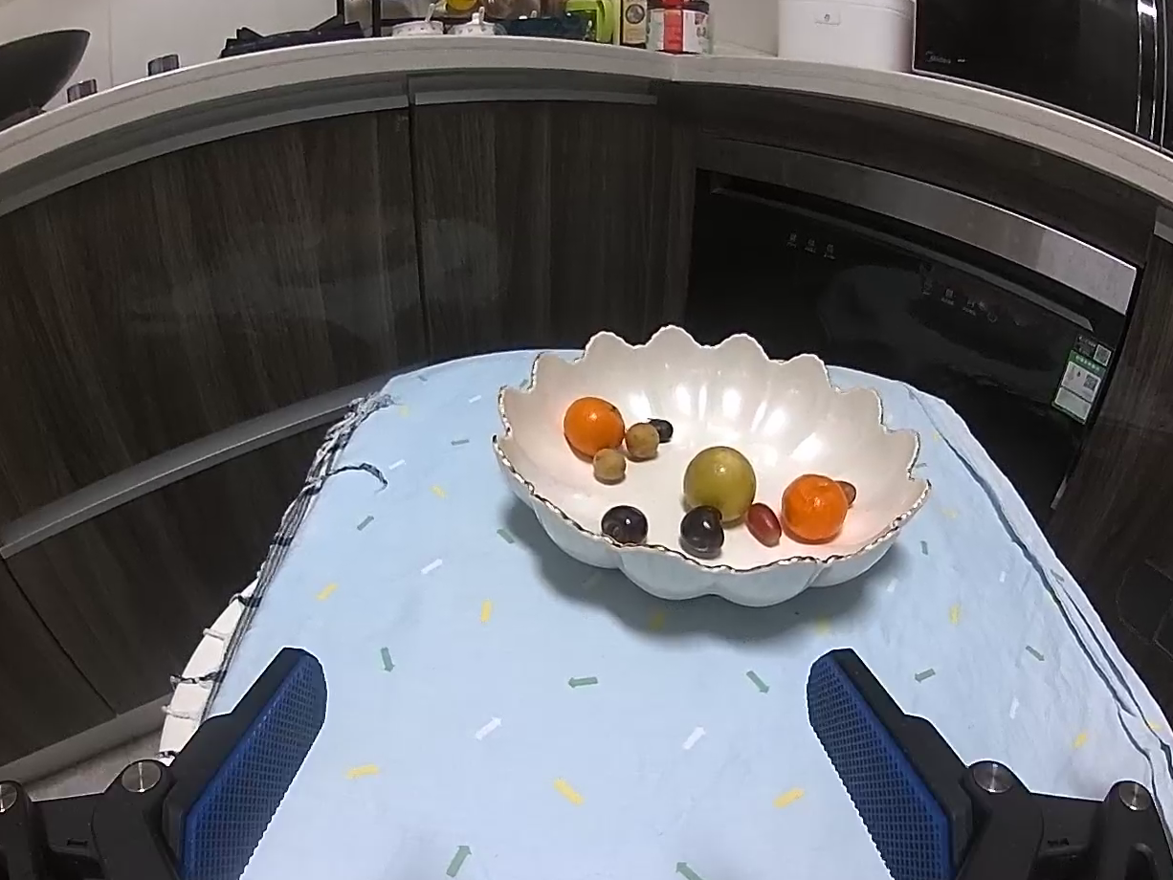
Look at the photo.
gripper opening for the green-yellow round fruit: 1.8 inches.
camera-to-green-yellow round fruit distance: 14.1 inches.
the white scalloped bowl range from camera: 17.3 inches.
